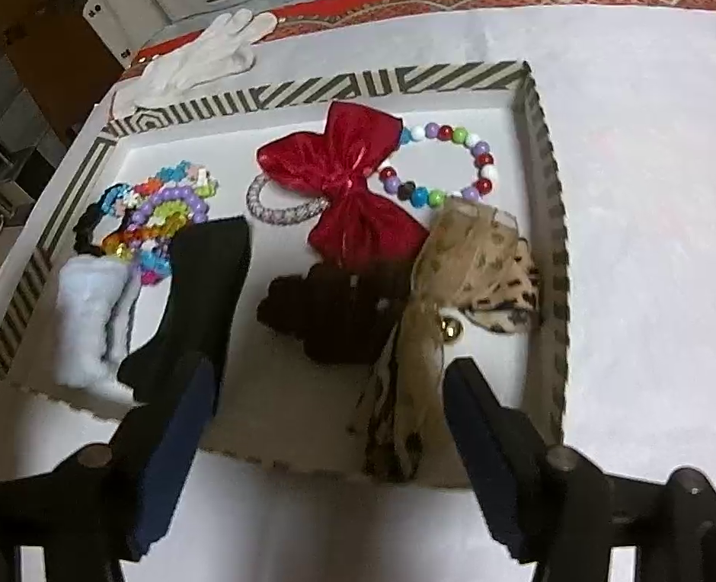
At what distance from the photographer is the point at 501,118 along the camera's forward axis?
26.6 centimetres

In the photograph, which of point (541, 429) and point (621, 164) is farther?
point (621, 164)

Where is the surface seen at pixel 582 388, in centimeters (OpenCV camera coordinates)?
(9.9, 4.5, 18.7)

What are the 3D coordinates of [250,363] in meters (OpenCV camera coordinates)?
(-0.055, 0.038, 0.233)

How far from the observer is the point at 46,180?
1840 mm

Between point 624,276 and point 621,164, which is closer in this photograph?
point 624,276

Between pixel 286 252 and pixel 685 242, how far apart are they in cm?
22.2

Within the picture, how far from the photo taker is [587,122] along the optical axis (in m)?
0.253

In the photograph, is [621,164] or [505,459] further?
[621,164]

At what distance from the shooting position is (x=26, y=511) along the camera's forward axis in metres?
0.061

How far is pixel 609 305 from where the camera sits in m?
0.200

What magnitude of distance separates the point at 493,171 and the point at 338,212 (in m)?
0.089

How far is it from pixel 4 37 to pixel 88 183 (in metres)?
0.881

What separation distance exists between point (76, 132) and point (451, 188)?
1.085 m

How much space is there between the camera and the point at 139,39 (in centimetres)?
77.7

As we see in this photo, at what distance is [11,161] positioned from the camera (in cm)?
172.8

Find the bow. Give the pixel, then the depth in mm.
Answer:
[352, 181], 247 mm

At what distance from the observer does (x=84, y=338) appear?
0.227 m
